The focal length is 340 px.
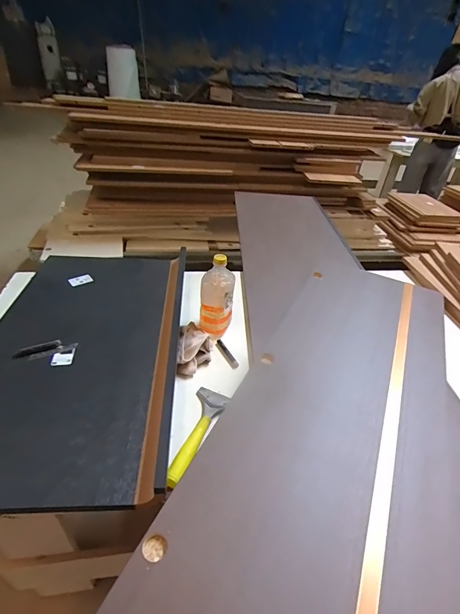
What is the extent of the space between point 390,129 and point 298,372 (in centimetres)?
208.7

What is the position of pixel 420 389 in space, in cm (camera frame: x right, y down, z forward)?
(42.2, 18.3, 74.3)

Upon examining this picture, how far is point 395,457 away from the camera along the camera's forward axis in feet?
1.98

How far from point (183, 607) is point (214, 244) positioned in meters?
1.98

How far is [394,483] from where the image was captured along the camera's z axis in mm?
565

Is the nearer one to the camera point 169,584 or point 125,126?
point 169,584

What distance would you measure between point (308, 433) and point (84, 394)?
17.57 inches

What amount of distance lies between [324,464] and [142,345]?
47.9 cm

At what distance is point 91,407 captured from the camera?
65.7cm

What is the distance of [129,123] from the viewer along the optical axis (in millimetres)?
1848

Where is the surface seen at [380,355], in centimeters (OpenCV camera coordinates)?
(36.8, 11.9, 82.1)

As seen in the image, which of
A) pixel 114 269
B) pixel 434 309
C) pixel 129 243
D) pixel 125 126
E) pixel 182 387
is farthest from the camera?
pixel 129 243

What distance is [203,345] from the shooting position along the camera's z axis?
2.586 feet

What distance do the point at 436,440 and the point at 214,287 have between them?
0.55 m

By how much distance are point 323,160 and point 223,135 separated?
60.8 cm

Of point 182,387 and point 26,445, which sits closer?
point 26,445

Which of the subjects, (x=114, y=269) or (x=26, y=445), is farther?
(x=114, y=269)

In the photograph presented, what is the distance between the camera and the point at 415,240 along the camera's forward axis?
8.002 ft

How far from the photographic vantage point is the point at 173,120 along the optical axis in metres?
1.93

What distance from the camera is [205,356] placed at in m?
0.80

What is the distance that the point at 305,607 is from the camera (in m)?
0.42

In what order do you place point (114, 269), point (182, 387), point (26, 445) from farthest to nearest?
point (114, 269)
point (182, 387)
point (26, 445)

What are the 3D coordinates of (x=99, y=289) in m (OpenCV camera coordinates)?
(-0.397, -0.055, 1.021)
